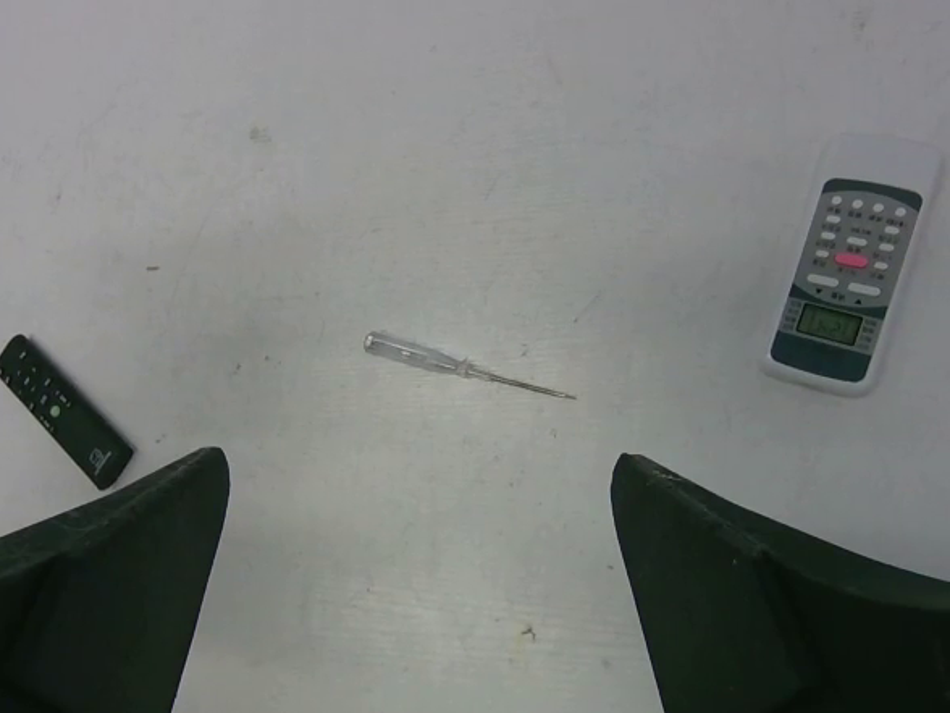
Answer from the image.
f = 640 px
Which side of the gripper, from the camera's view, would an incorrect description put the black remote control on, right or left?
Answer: Right
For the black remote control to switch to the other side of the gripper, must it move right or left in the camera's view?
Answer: Right
